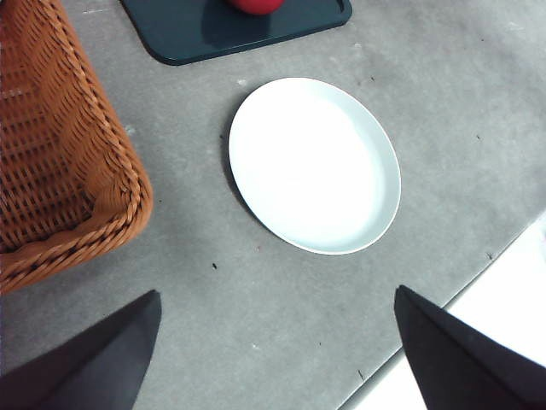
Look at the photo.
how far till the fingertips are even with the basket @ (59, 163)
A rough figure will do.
0.18 metres
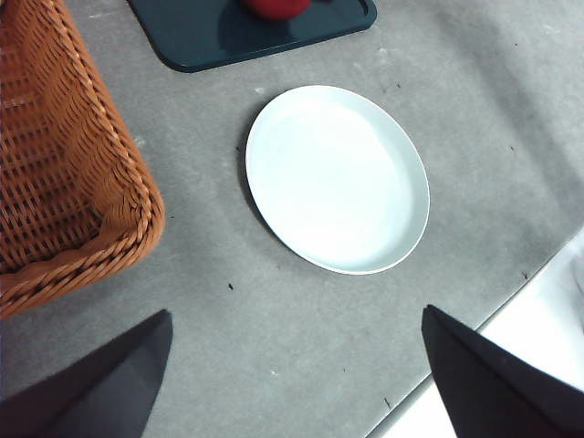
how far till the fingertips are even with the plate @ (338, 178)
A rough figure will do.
0.28 metres
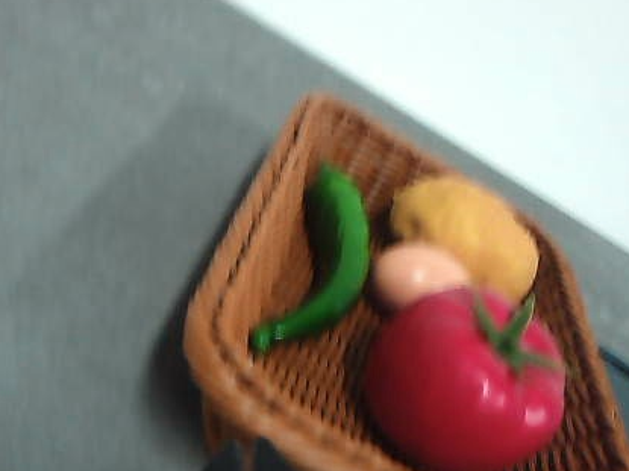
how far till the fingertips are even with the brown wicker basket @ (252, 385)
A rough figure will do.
0.08 metres
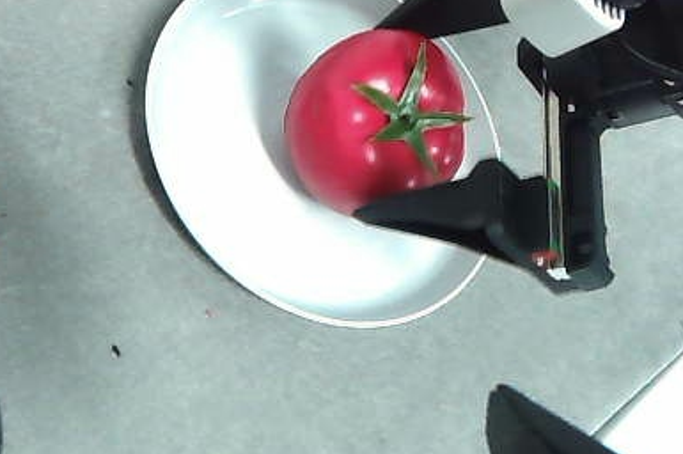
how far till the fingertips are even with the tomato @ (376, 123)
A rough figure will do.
0.22 metres
